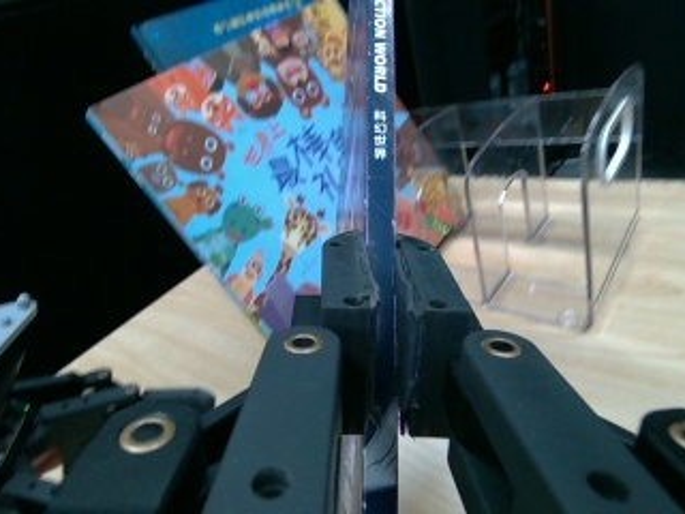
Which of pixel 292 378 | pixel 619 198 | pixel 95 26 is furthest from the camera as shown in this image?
pixel 95 26

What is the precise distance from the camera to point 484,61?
1458 mm

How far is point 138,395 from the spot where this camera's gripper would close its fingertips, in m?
0.21

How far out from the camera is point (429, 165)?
0.48m

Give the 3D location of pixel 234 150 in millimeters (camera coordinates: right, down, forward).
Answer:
(-84, -82, 361)

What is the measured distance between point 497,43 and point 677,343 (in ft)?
5.69

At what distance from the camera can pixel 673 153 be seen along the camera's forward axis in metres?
1.52

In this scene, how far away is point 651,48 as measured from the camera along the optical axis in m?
1.43

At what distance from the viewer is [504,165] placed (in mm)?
371

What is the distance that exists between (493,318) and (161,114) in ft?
0.97

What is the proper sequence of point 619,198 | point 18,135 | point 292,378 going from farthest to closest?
1. point 18,135
2. point 619,198
3. point 292,378

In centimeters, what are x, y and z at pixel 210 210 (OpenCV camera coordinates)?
(-9.7, -3.4, 34.1)

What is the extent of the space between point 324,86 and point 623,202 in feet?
0.87

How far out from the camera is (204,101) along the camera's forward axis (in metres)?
0.35

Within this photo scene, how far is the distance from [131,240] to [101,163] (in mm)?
199

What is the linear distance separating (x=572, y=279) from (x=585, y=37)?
5.566 feet

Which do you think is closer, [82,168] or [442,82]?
[82,168]

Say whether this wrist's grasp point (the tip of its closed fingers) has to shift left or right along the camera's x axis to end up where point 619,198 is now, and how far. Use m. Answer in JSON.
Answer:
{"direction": "right", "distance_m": 0.193}

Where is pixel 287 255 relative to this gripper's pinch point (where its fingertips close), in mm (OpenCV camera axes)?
(-51, -7, 257)

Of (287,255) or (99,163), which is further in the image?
(99,163)

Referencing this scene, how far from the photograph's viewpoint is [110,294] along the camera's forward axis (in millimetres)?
1156

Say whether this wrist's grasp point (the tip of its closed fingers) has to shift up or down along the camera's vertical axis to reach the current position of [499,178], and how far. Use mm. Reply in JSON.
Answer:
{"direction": "up", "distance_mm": 68}

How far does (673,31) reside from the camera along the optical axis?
1.33 meters

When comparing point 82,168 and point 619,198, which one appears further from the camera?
point 82,168

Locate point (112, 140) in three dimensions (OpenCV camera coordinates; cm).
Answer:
(-15.6, -7.9, 31.2)

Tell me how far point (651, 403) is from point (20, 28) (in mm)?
1202

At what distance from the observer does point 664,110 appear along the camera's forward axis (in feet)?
4.85
